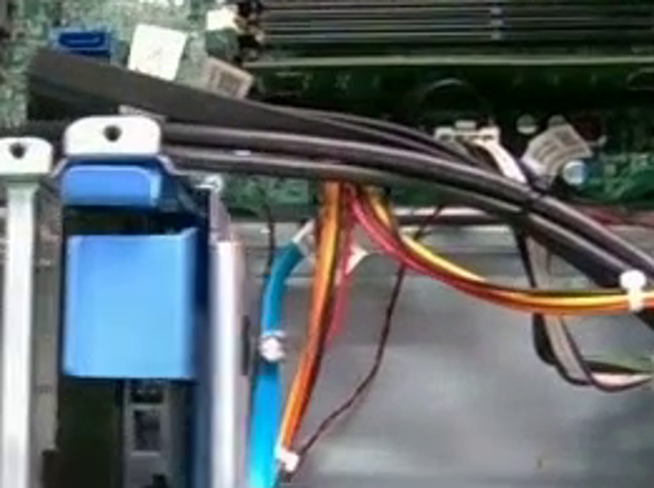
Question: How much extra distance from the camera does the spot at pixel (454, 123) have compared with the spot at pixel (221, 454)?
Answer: 12.3 centimeters.

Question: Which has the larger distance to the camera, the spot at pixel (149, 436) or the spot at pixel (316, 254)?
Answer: The spot at pixel (316, 254).

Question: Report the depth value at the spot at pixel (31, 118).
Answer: 30.6 centimeters.

